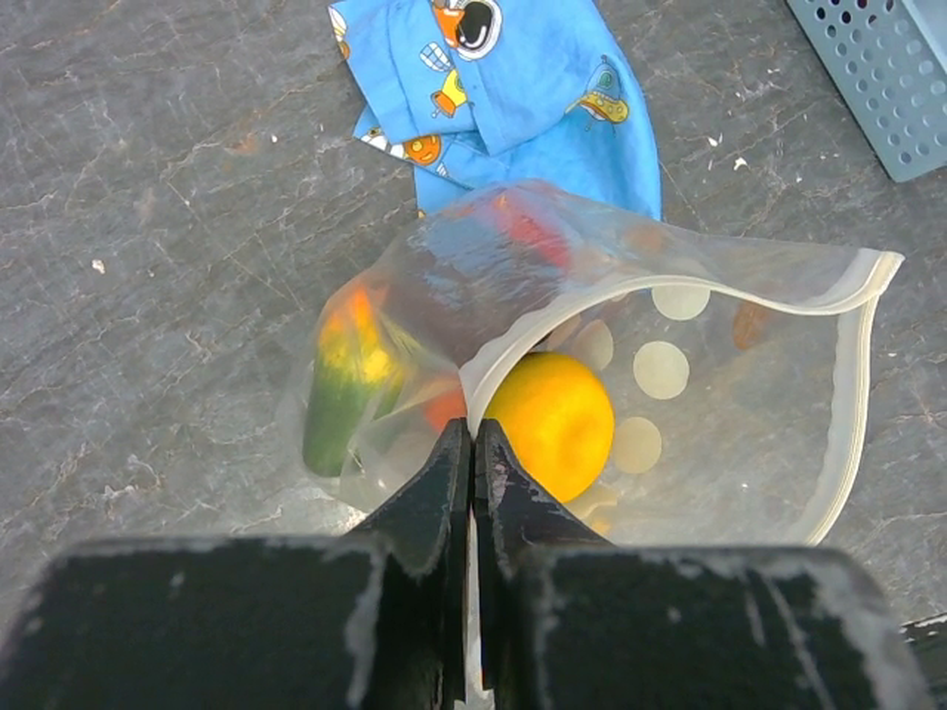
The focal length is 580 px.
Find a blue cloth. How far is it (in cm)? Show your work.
Pixel: (514, 89)
Endpoints: (366, 109), (645, 109)
Size in the image = 645 − 366 = 279 px
Real size ≈ 18.0 cm
Depth = focal length × real size ÷ size in the image = 580 × 18.0 ÷ 279 = 37.4 cm
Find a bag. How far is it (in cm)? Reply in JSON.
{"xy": [725, 343], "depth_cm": 24.2}
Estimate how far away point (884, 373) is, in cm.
41.5
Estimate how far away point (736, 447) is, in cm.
23.7
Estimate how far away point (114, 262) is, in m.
0.381
